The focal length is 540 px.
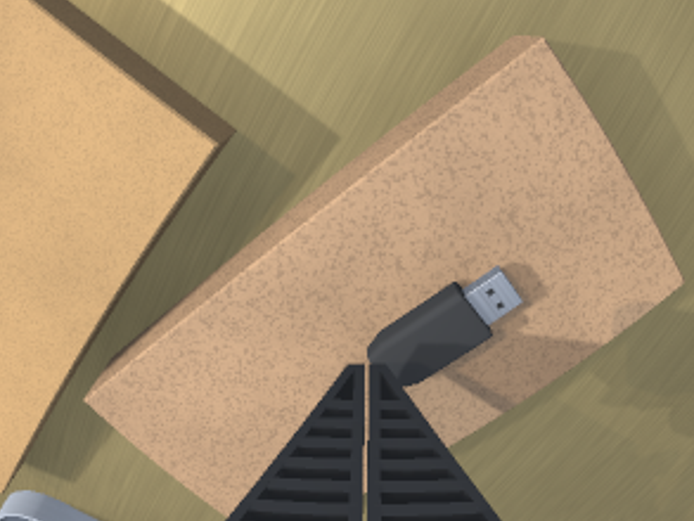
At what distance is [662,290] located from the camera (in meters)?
0.150

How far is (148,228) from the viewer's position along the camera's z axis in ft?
0.492

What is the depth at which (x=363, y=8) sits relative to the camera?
0.147 meters

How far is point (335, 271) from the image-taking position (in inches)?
5.83

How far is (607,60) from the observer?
151mm

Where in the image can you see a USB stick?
[444,327]

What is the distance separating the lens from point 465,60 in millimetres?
152
